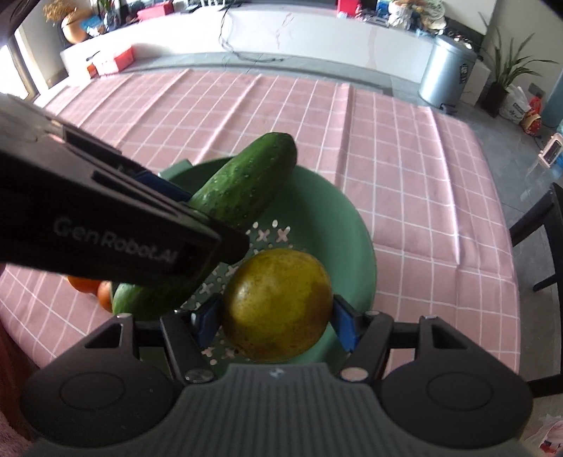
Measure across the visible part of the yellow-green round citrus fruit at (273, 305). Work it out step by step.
Actual size ≈ 5.1 cm
Opposite edges: (223, 305), (332, 305)
Apparent size = 332 − 223 = 109 px
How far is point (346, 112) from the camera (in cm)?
38.0
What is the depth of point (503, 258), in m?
0.26
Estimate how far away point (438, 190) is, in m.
0.31
